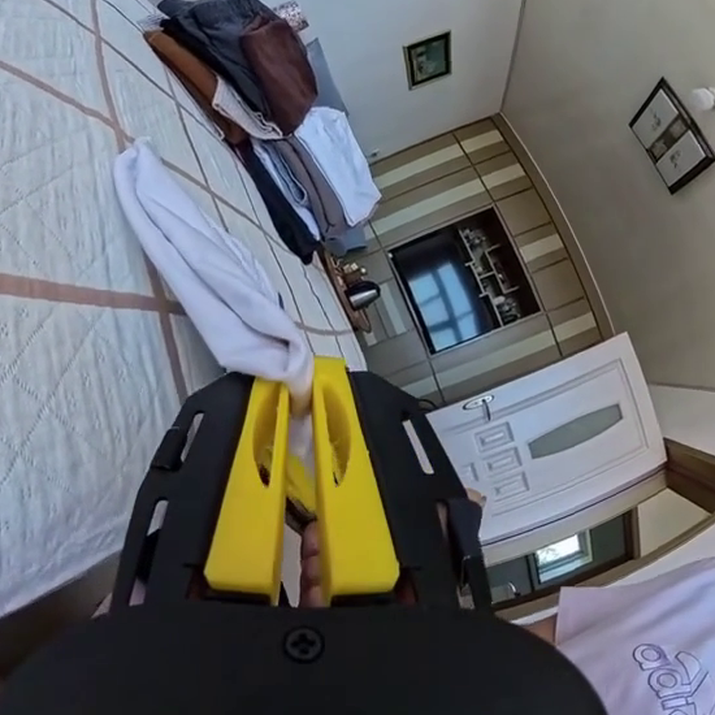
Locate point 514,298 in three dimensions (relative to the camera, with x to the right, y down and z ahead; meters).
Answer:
(1.661, -0.615, 3.690)

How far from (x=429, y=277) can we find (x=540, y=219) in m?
1.376

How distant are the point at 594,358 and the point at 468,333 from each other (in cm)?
175.6

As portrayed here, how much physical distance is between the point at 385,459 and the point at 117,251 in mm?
251

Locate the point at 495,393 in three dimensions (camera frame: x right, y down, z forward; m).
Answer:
(0.877, 0.216, 2.238)

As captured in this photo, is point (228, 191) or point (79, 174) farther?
point (228, 191)

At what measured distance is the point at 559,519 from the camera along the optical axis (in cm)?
210.4

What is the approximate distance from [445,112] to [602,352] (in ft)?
9.292

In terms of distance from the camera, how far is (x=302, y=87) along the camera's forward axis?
0.706 meters

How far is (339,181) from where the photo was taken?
0.759 metres

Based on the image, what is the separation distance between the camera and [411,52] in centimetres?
233.1

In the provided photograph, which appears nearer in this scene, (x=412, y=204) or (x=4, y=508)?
(x=4, y=508)

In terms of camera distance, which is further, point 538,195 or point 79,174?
point 538,195

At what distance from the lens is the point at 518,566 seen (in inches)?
135.20

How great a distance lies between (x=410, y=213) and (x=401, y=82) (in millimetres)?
1424

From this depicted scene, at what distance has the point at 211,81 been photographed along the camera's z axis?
541mm

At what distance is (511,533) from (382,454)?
2616 millimetres

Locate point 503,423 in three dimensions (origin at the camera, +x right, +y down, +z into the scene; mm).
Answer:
(933, 400, 2219)

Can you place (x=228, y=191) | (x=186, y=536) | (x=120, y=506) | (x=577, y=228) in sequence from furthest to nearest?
(x=577, y=228) → (x=228, y=191) → (x=120, y=506) → (x=186, y=536)

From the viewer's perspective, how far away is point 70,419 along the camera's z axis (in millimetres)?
151

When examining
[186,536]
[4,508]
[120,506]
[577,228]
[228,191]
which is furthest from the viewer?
[577,228]

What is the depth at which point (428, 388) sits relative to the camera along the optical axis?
12.541 feet

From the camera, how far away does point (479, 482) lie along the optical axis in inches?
88.45
